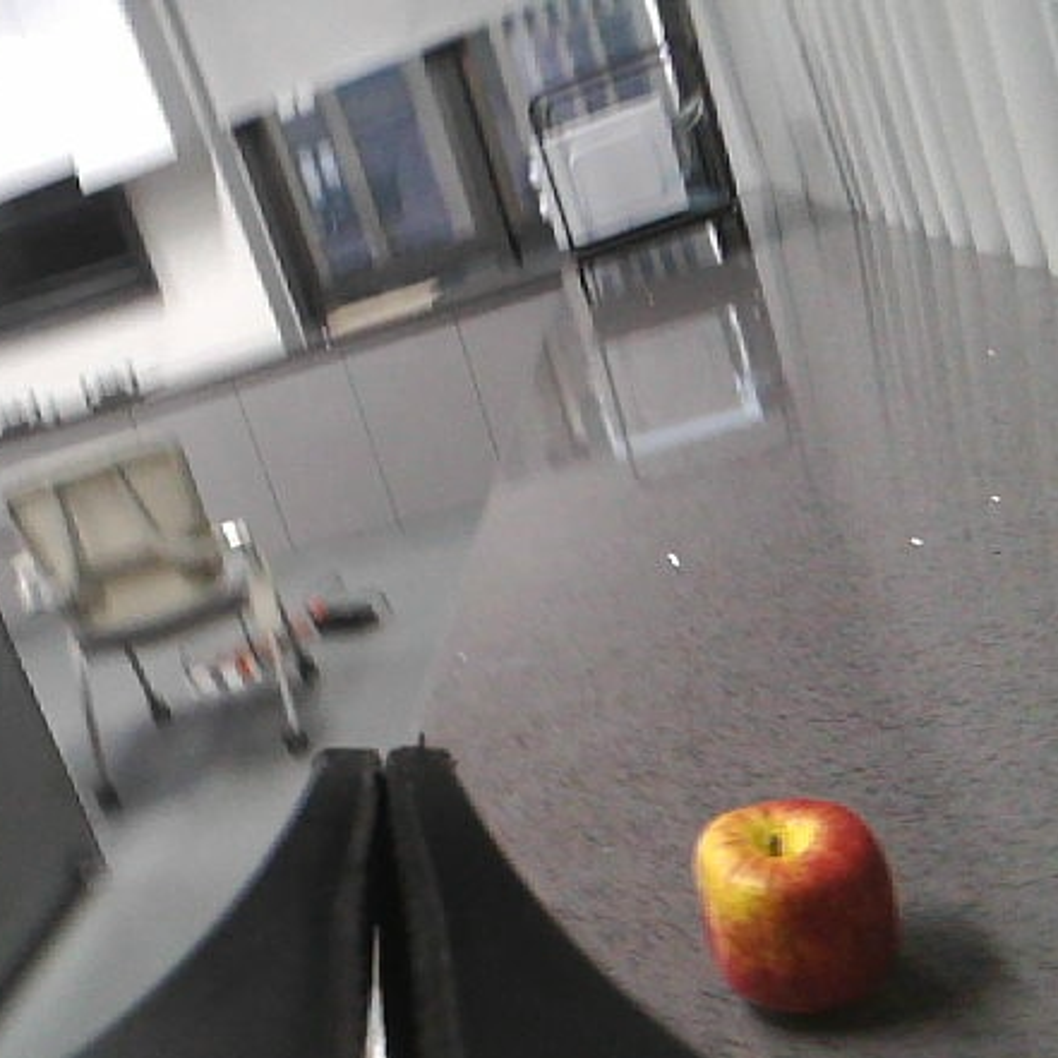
### How much distance separates the camera from the apple @ column 795, row 903? Give it in centimeters.
39.7 cm.

### Width of the apple @ column 795, row 903 greater than 3 cm? Reply YES or NO.
YES.

